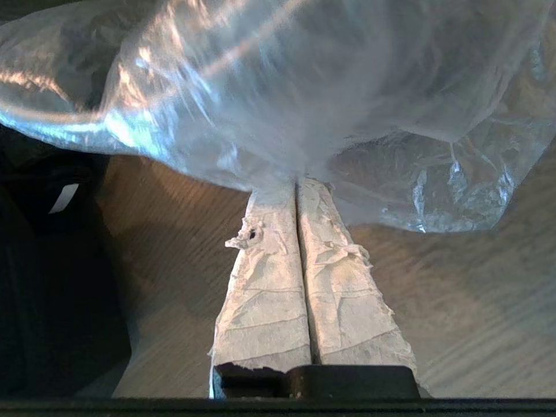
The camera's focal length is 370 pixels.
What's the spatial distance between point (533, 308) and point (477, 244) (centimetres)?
7.0 cm

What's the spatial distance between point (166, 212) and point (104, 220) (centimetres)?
11.6 cm

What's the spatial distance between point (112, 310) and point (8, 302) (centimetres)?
17.3 cm

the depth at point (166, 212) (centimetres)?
45.3 cm

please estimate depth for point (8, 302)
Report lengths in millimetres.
287 mm

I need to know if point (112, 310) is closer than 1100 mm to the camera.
Yep

